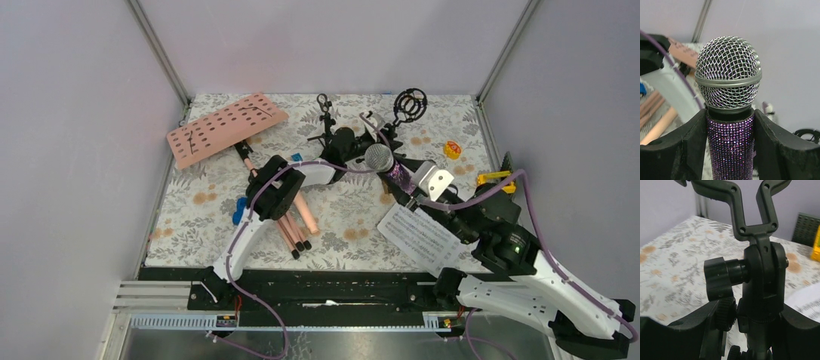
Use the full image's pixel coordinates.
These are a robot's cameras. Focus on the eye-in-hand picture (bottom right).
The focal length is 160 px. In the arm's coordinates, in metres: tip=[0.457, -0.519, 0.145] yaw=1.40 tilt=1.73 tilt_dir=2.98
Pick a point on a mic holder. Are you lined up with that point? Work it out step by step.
Mic holder: pixel (760, 260)
Spot straight below the gripper: (741, 351)
Offset right in the image ≈ 0.003 m
Offset up in the image ≈ -0.037 m, ignoring height (the point only appears above the landing spot because of the viewpoint)
Image right, in the arm's axes = (cos(yaw), sin(yaw)) = (cos(1.40), sin(1.40)) = (0.170, 0.985)
Image up, in the arm's axes = (-sin(yaw), cos(yaw)) = (-0.985, 0.170)
Move = offset right · image right + offset up · image up = 0.003 · (0.170, 0.985) + (-0.037) · (-0.985, 0.170) = (0.037, -0.003) m
Target = tip + move = (0.457, -0.519) + (0.037, -0.003) = (0.494, -0.522) m
Distance to move = √(0.037² + (-0.003)²) = 0.037 m
Lined up (within 0.02 m)? 0.037 ≥ 0.02, so no
